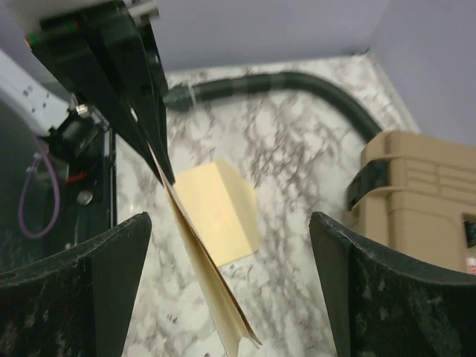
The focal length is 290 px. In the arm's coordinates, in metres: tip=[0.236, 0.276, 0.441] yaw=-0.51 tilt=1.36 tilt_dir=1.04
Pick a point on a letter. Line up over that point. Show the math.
Letter: pixel (203, 260)
Spot straight below the gripper: (217, 302)
Gap right in the image ≈ -0.015 m
Gap up in the image ≈ -0.005 m (as if seen from straight overhead; perspective puts the point's pixel above the landing spot)
Image right, in the arm's axes = (cos(yaw), sin(yaw)) = (cos(-0.51), sin(-0.51)) = (0.873, -0.488)
Image up, in the arm's axes = (-sin(yaw), cos(yaw)) = (0.488, 0.873)
Move = gap right * image right + gap up * image up = -0.015 * (0.873, -0.488) + (-0.005) * (0.488, 0.873) = (-0.016, 0.003) m
Goal = tip + move = (0.236, 0.276) + (-0.016, 0.003) = (0.220, 0.279) m
Distance to move = sqrt((-0.016)^2 + 0.003^2) = 0.016 m
Lined up before the move (within 0.02 m)? 0.016 < 0.02, so yes
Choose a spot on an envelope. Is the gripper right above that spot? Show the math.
Envelope: pixel (209, 283)
Spot straight below the gripper: (217, 302)
Gap right in the image ≈ -0.010 m
Gap up in the image ≈ -0.019 m (as if seen from straight overhead; perspective puts the point's pixel above the landing spot)
Image right, in the arm's axes = (cos(yaw), sin(yaw)) = (cos(-0.51), sin(-0.51)) = (0.873, -0.488)
Image up, in the arm's axes = (-sin(yaw), cos(yaw)) = (0.488, 0.873)
Move = gap right * image right + gap up * image up = -0.010 * (0.873, -0.488) + (-0.019) * (0.488, 0.873) = (-0.018, -0.012) m
Goal = tip + move = (0.236, 0.276) + (-0.018, -0.012) = (0.218, 0.264) m
Distance to move = sqrt((-0.018)^2 + (-0.012)^2) = 0.022 m
Lined up (within 0.02 m)? 0.022 >= 0.02, so no
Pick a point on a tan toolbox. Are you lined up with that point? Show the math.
Tan toolbox: pixel (416, 194)
Spot straight below the gripper: (217, 302)
Gap right in the image ≈ 0.269 m
Gap up in the image ≈ 0.117 m
Image right, in the arm's axes = (cos(yaw), sin(yaw)) = (cos(-0.51), sin(-0.51)) = (0.873, -0.488)
Image up, in the arm's axes = (-sin(yaw), cos(yaw)) = (0.488, 0.873)
Move = gap right * image right + gap up * image up = 0.269 * (0.873, -0.488) + 0.117 * (0.488, 0.873) = (0.292, -0.029) m
Goal = tip + move = (0.236, 0.276) + (0.292, -0.029) = (0.528, 0.247) m
Distance to move = sqrt(0.292^2 + (-0.029)^2) = 0.293 m
Lined up (within 0.02 m)? 0.293 >= 0.02, so no
